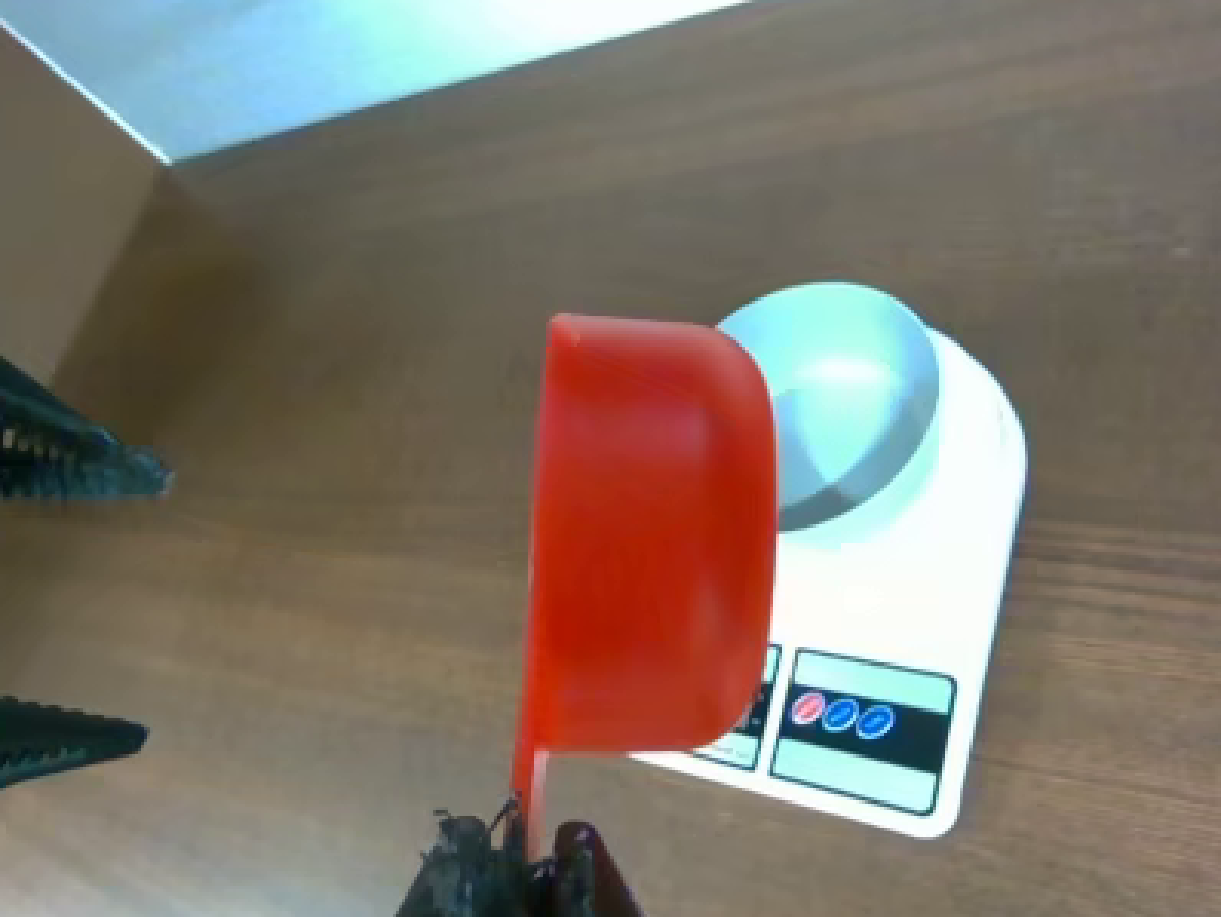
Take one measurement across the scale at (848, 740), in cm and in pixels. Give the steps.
Real size ≈ 21.0 cm
Edges: (797, 801), (894, 298)
Size in the image = sqrt((894 - 797)^2 + (801 - 298)^2) = 512 px
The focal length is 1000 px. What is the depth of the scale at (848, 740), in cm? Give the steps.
Distance = focal length * real size / size in the image = 1000 * 21.0 / 512 = 41.0 cm
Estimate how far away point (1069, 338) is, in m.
0.451
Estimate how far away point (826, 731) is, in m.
0.412
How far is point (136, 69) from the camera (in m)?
0.958
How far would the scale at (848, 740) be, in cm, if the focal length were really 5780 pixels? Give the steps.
Distance = focal length * real size / size in the image = 5780 * 21.0 / 512 = 237.1 cm
